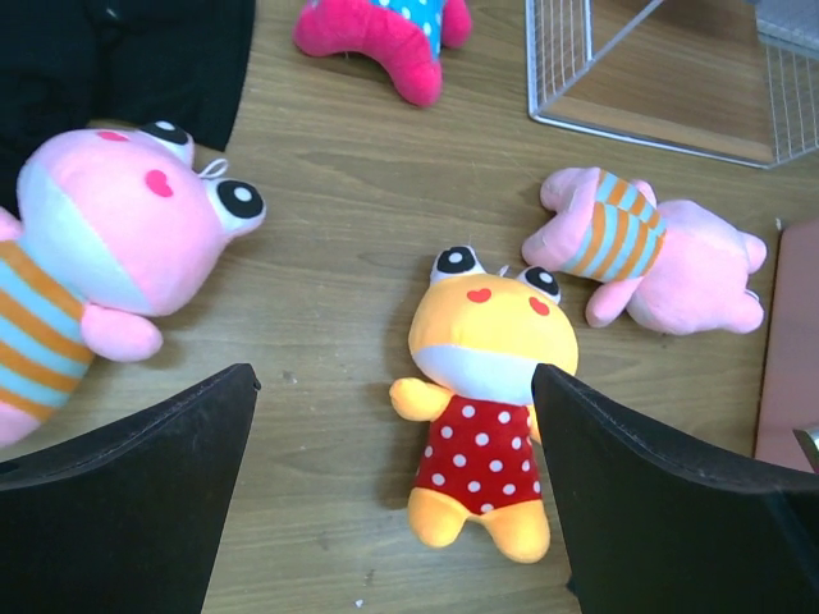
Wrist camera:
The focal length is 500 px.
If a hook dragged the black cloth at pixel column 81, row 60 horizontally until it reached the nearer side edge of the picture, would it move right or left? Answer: left
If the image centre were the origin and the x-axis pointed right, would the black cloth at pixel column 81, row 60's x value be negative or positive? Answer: negative
